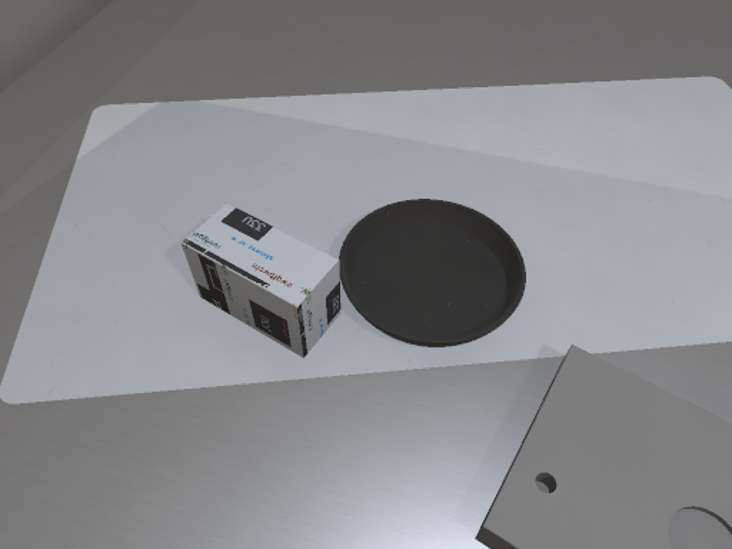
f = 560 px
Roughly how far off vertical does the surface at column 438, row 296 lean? 90 deg
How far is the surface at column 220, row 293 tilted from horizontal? 90 deg
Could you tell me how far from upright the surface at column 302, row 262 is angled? 90 deg
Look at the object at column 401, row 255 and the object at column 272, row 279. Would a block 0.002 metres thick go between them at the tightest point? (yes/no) yes
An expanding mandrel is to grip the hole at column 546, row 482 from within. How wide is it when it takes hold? 0.012 metres
